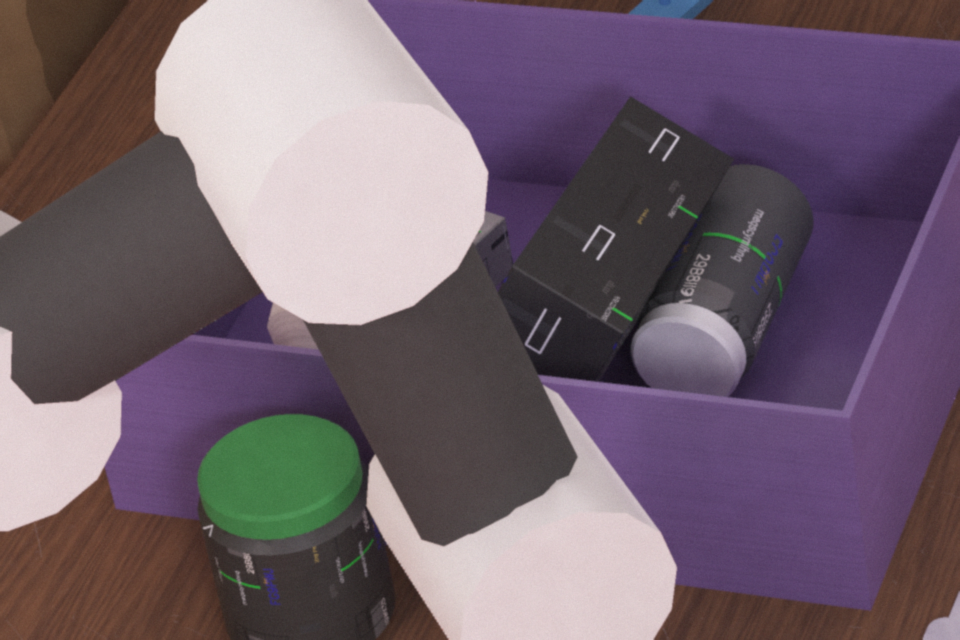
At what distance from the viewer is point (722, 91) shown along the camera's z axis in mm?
2091

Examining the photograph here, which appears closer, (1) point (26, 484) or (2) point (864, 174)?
(1) point (26, 484)

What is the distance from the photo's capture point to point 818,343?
2032 mm

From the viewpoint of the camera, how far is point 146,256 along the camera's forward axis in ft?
5.141

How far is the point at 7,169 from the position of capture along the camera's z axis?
2.267m

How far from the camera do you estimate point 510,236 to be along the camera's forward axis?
7.030 ft

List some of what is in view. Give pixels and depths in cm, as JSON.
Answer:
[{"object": "box", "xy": [609, 242], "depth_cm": 193.3}]

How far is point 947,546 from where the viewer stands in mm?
1901

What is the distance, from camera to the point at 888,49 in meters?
2.035

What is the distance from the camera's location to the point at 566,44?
6.912 feet

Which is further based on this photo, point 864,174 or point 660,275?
point 864,174

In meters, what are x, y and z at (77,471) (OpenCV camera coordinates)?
(-0.170, 0.064, 1.665)

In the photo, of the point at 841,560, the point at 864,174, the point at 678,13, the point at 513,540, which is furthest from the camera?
the point at 678,13

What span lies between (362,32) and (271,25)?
0.117 ft

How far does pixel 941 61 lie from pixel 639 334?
0.216 metres

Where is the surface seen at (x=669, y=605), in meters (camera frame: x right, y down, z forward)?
(0.081, 0.123, 1.689)

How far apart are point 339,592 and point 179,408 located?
14.4 centimetres

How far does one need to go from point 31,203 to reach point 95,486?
10.36 inches
